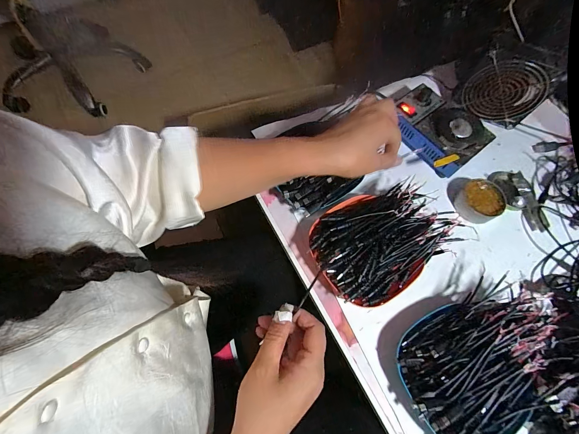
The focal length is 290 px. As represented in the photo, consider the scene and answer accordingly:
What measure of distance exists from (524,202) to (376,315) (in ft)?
0.974

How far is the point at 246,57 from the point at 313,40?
335mm

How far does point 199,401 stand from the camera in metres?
0.280

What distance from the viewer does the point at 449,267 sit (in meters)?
0.410

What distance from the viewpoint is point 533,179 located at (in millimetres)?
476

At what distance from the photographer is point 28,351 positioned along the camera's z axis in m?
0.168

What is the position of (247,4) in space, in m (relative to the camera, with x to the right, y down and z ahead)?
(-0.172, -0.877, 1.198)

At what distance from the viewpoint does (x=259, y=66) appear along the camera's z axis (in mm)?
1414

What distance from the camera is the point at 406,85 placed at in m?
0.549

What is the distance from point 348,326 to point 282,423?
153 mm

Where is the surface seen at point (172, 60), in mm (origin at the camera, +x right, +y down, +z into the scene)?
(-556, -745, 1381)

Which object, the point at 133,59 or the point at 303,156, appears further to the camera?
the point at 133,59

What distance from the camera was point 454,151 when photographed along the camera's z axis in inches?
17.32

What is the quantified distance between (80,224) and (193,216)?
119 mm

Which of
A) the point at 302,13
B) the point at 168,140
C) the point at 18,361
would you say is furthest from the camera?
the point at 302,13

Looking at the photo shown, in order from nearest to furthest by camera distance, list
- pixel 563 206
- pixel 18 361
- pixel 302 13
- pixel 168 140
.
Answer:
pixel 18 361 → pixel 168 140 → pixel 563 206 → pixel 302 13

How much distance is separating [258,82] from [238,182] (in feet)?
4.357

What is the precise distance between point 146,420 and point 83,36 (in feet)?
4.982

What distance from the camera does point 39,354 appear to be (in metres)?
0.174

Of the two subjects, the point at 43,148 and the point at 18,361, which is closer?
the point at 18,361

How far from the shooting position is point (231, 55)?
4.517 ft

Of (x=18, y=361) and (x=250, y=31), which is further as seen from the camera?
(x=250, y=31)

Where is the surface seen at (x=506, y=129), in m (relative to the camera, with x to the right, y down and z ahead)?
(0.383, -0.154, 0.514)
